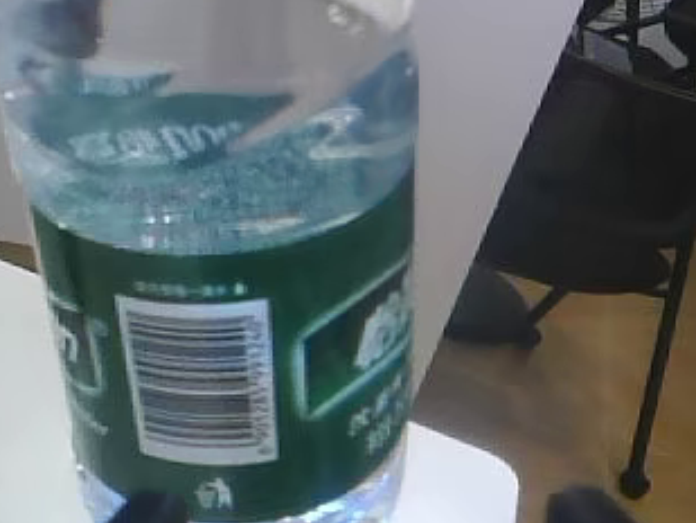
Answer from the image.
[request] Point column 438, row 12 is how far from the camera?
[reply] approx. 4.9 ft
[request] What distance is point column 550, row 391 from the camera at?
[reply] approx. 7.6 ft
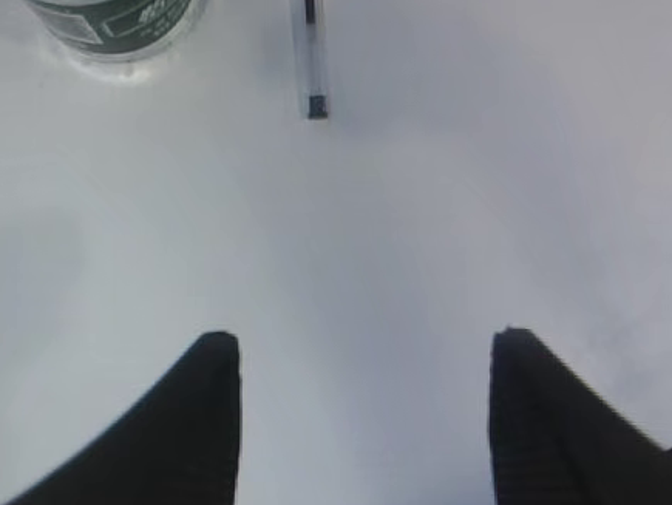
[request] Point column 19, row 264 is how far from the camera?
[reply] approx. 1.0 ft
[request] What distance is point column 234, row 36 from the camera at?
[reply] approx. 1.0 ft
